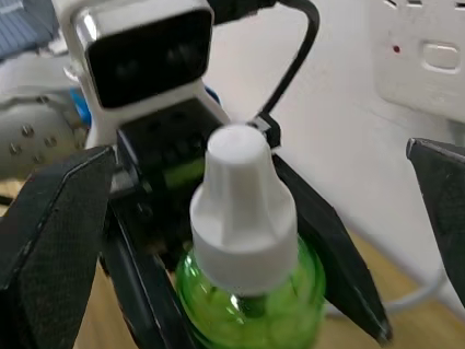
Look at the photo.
The depth of the white cap is ten centimetres.
In this image, the depth of the green liquid bottle is roughly ten centimetres.
In the real scene, the white cap at (x=243, y=207) and the green liquid bottle at (x=251, y=280) are separated by two centimetres, point to point.
